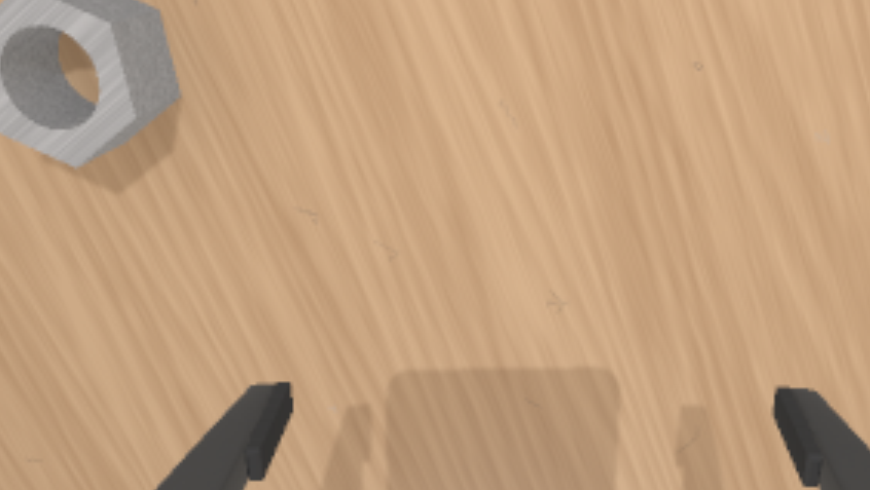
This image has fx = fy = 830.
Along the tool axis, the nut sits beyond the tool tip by 0.067 meters.
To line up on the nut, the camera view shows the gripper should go up.
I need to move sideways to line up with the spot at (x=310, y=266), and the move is 0.050 meters left.
